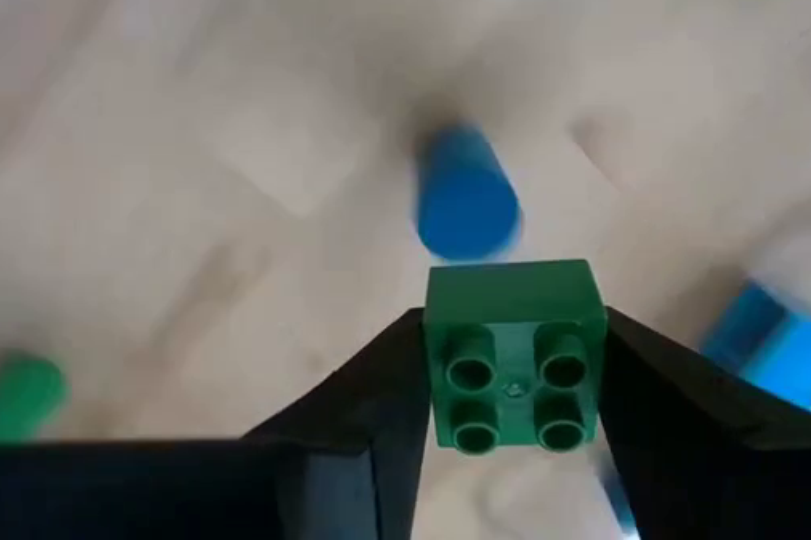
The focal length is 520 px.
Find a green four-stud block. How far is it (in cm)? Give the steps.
Location: (516, 358)
Endpoints: (513, 263), (519, 444)
Span in the image = √((519 - 513)² + (444 - 263)²) = 181 px
True span ≈ 3.6 cm
Depth = focal length × true span / span in the image = 520 × 3.6 / 181 = 10.3 cm
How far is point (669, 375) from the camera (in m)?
0.07
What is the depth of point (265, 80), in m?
0.18
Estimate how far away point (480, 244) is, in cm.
14.6
